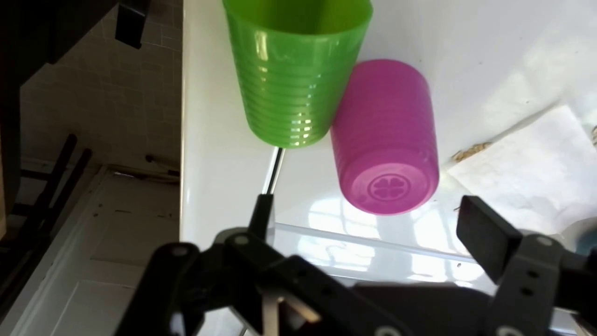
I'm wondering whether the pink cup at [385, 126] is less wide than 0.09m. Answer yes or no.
Yes.

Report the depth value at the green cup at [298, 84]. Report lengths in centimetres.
~17.1cm.

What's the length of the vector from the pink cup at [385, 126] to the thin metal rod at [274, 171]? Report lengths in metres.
~0.145m.

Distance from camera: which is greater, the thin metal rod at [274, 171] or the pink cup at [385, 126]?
The thin metal rod.

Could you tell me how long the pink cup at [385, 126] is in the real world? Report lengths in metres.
~0.104m.

